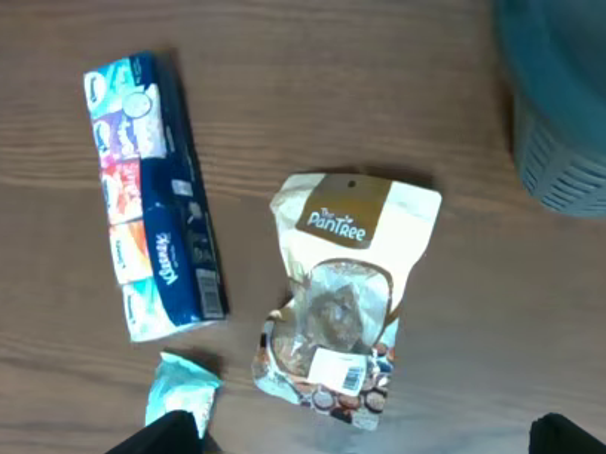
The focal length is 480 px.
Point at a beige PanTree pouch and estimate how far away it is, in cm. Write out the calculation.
Position in the image: (354, 217)
Endpoints: (300, 403), (363, 176)
Size in pixels = √((363 − 300)² + (403 − 176)²) = 236 px
Actual size ≈ 20.8 cm
Depth = focal length × actual size ÷ size in pixels = 480 × 20.8 ÷ 236 = 42.3 cm
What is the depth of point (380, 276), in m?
0.428
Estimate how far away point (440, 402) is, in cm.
43.3
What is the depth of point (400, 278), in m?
0.433
